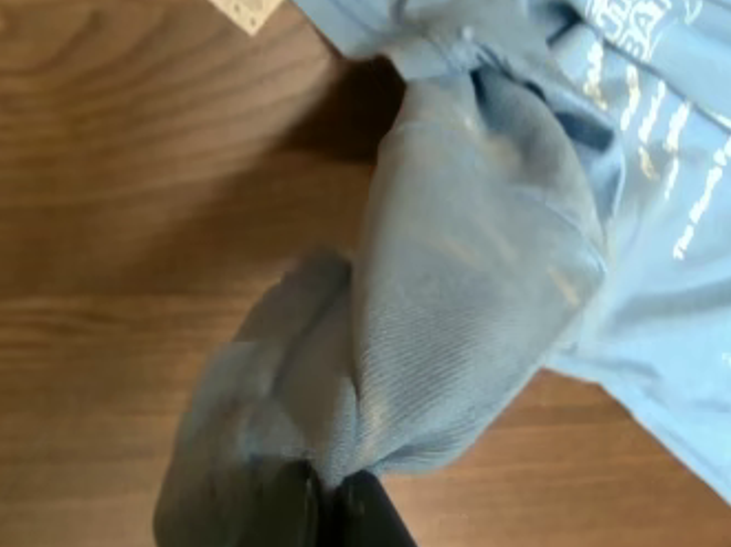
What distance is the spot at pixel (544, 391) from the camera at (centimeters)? 36.3 centimeters
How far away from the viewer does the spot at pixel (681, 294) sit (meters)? 0.366 meters
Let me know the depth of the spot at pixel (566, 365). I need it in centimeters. 36.1 centimeters
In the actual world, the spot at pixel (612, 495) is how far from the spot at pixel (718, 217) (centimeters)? 15.3 centimeters
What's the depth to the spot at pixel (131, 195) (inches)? 12.1 inches
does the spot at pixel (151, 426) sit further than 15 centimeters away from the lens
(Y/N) Y
